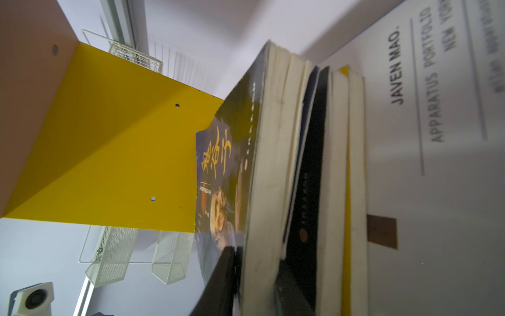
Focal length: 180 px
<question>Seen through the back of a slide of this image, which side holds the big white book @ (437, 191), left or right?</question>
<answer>left</answer>
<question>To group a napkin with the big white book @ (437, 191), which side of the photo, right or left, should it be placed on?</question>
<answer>right</answer>
